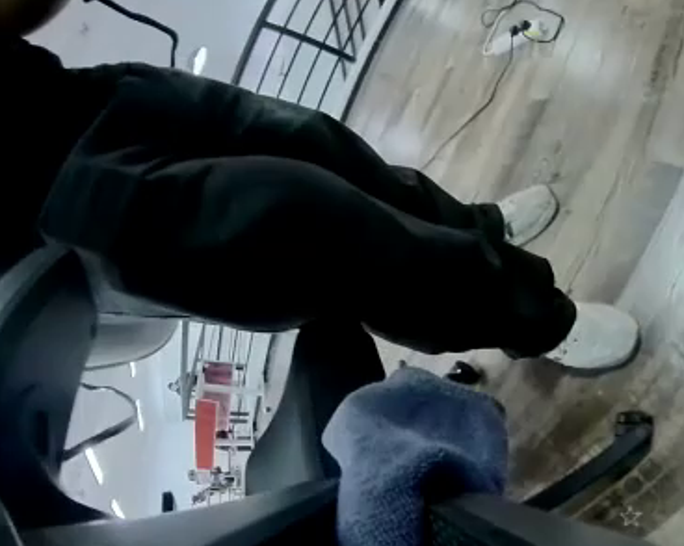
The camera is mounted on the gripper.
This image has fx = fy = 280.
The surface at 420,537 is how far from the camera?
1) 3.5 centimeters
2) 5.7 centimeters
2
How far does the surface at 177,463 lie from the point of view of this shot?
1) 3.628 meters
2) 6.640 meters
1
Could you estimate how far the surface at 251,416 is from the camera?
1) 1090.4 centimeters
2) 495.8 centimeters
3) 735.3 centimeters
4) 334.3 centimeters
4
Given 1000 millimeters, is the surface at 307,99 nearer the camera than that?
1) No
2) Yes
1
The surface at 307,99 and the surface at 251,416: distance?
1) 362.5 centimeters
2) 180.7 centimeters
1
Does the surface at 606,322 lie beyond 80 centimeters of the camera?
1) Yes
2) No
2
